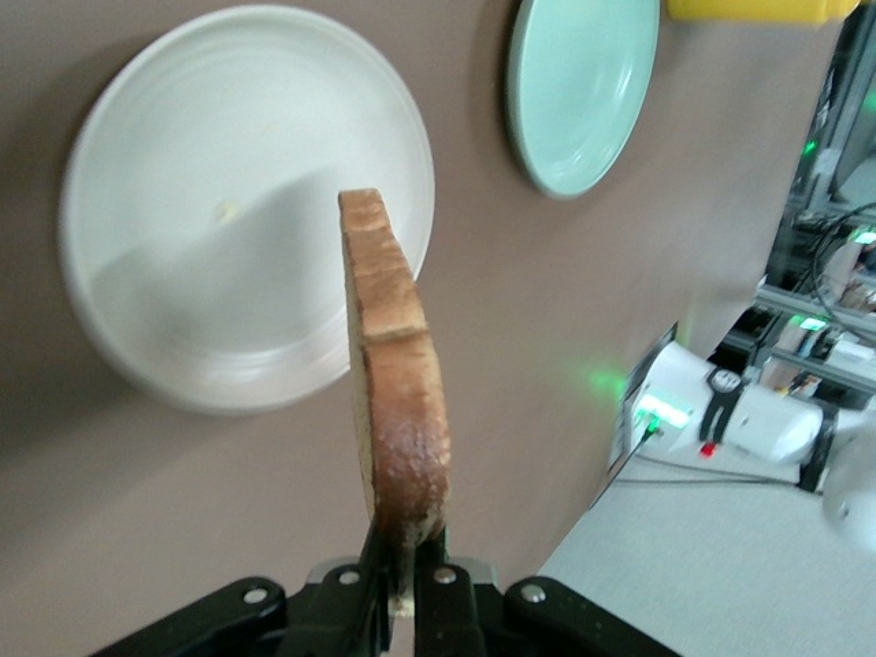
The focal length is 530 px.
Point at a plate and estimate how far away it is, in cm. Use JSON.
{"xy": [205, 247], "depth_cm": 25.9}
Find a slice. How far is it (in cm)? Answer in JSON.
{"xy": [397, 411], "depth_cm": 11.6}
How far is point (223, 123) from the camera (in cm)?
24.5
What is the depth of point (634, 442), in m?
0.938
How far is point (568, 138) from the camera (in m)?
0.460
